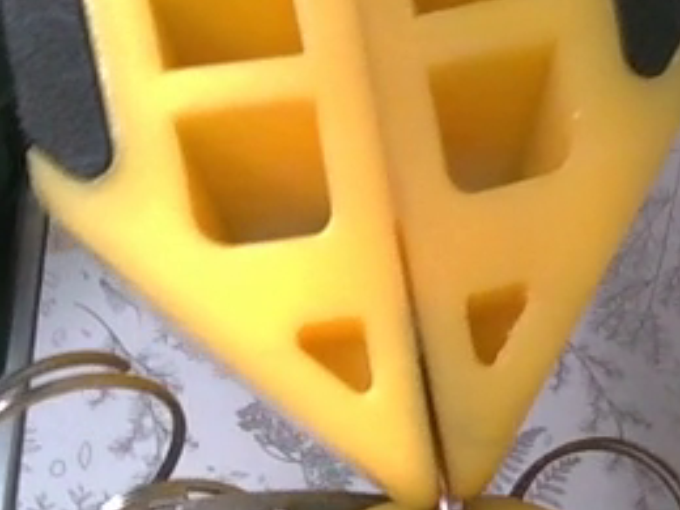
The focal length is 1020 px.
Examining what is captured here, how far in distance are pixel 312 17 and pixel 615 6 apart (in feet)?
0.08

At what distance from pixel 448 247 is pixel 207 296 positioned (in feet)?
0.06

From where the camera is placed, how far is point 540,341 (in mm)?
80

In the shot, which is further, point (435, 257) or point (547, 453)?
point (547, 453)

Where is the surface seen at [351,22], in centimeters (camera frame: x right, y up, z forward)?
(0.1, 1.7, 7.5)

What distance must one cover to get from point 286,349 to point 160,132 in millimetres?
19

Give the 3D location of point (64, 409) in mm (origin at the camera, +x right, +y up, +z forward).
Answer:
(-113, -63, 442)

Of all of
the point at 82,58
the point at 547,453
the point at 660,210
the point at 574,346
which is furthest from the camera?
the point at 660,210

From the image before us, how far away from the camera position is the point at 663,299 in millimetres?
505

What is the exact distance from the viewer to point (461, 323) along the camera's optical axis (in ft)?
0.26

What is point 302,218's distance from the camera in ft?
0.30

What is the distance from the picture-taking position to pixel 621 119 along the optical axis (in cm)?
7.8

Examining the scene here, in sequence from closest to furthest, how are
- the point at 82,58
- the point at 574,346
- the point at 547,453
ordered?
the point at 82,58
the point at 547,453
the point at 574,346

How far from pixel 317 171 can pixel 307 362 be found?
0.053 feet

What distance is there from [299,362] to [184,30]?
0.089 ft

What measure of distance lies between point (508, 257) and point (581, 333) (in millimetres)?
424

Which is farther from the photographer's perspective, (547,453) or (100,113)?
(547,453)

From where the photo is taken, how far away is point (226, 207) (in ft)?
0.29

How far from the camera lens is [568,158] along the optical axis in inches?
3.09

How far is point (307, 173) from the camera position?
0.09 metres

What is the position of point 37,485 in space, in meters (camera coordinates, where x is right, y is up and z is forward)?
(-0.117, -0.089, 0.423)

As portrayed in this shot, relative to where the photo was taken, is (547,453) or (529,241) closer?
(529,241)

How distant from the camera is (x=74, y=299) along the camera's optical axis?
0.47 metres
